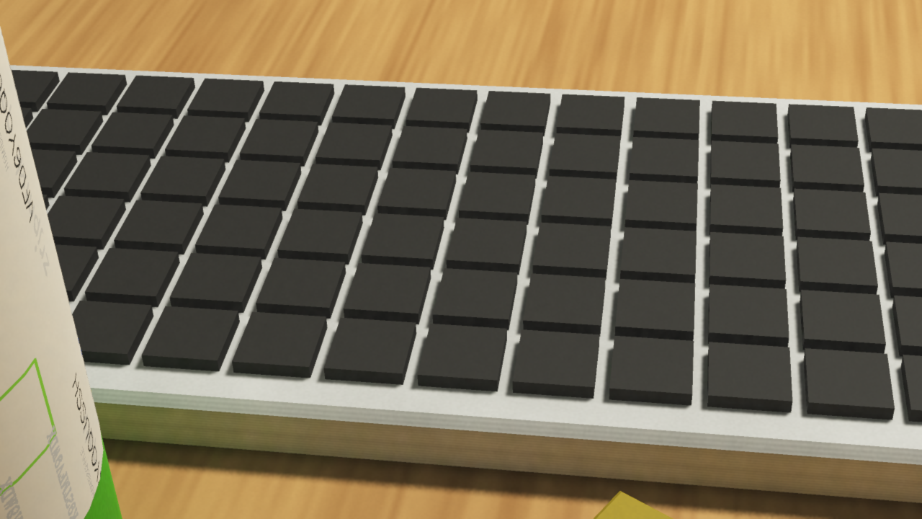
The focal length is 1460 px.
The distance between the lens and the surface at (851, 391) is 28.1 centimetres.
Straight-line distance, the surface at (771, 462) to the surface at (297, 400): 9.3 centimetres.
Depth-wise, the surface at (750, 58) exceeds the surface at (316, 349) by 12.2 centimetres.
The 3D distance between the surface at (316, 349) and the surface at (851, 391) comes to 10.6 centimetres.
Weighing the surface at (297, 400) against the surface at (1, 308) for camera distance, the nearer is the surface at (1, 308).
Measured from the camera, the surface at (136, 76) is 38.8 centimetres away.
